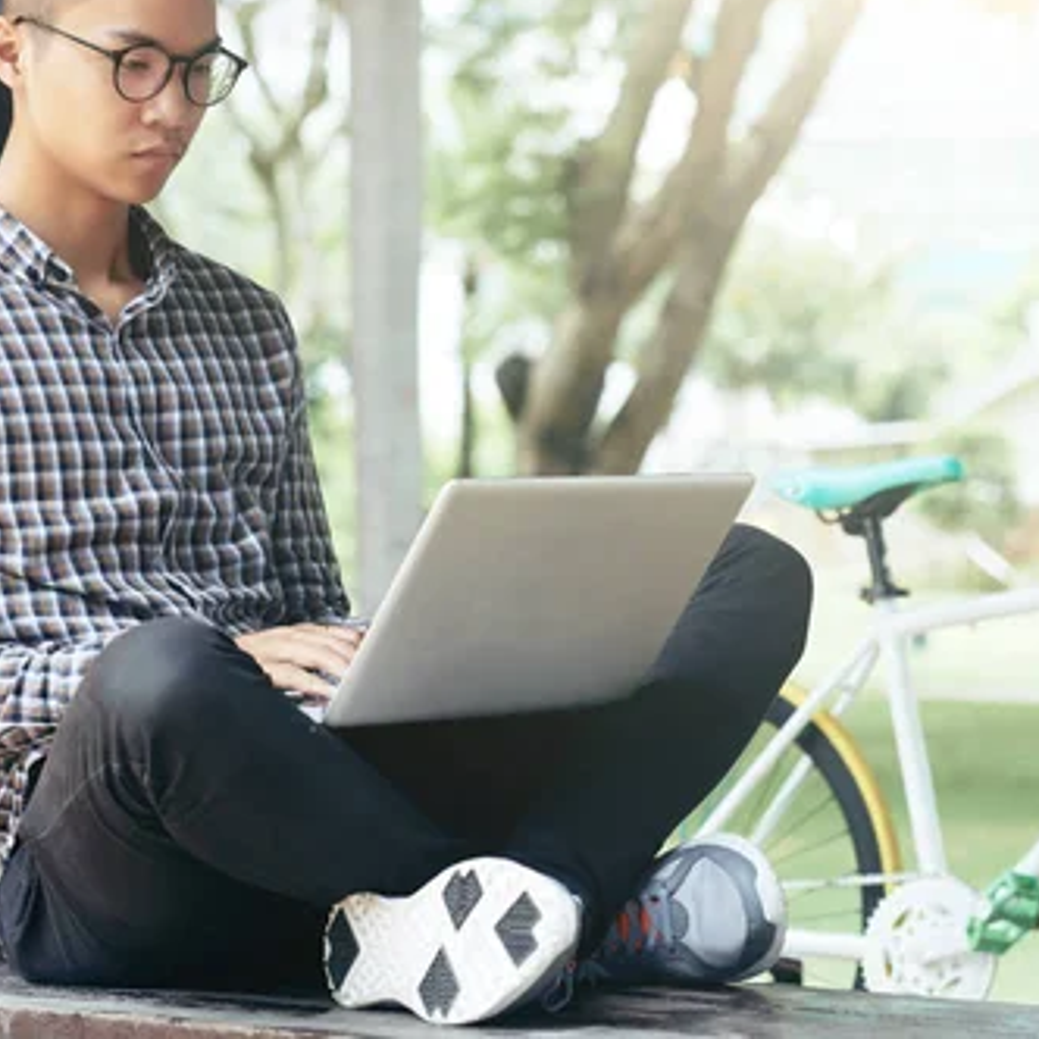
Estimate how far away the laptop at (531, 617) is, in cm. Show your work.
Edge pixels: (307, 713), (752, 479)
Actual size ≈ 42.8 cm
Size in pixels = √((752 - 307)² + (713 - 479)²) = 503 px
Focal length ≈ 2760 px
Distance from the camera = focal length · actual size / size in pixels = 2760 · 42.8 / 503 = 234.8 cm
